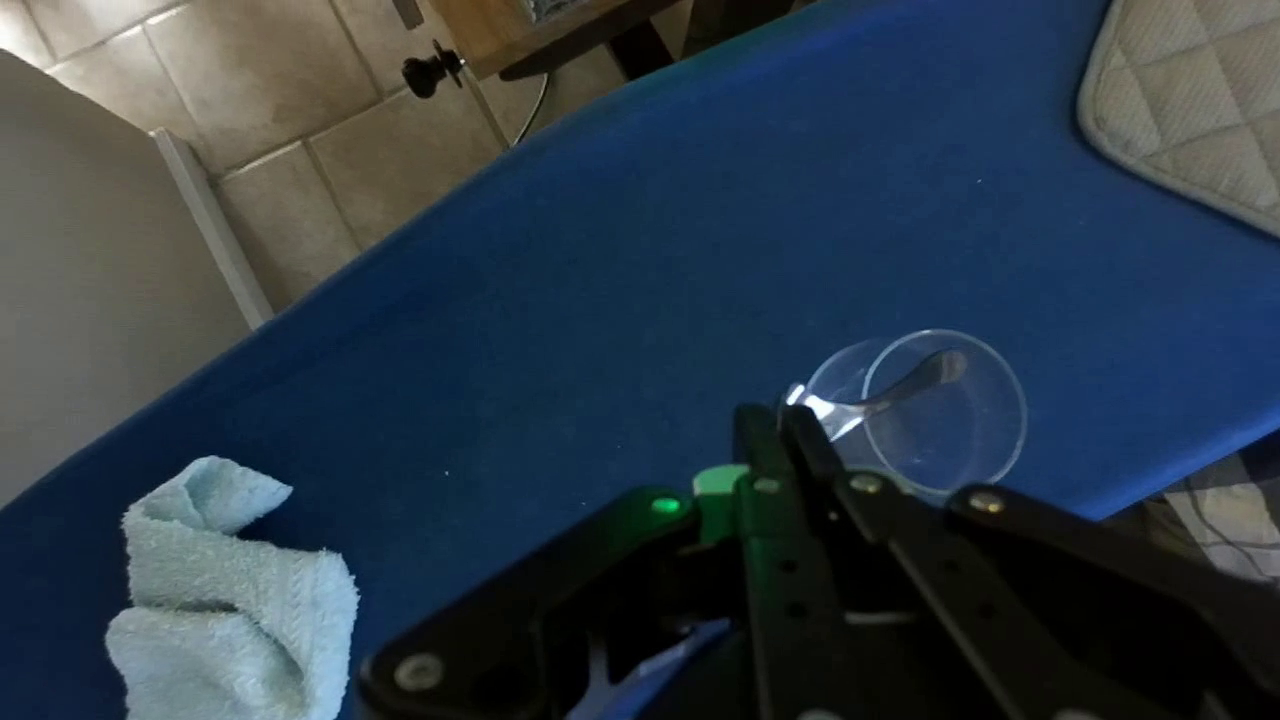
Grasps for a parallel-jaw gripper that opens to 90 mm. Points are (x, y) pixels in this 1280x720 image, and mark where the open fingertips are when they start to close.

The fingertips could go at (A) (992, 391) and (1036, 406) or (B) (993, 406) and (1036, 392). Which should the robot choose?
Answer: B

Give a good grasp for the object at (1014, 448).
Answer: [[987, 401], [1037, 387]]

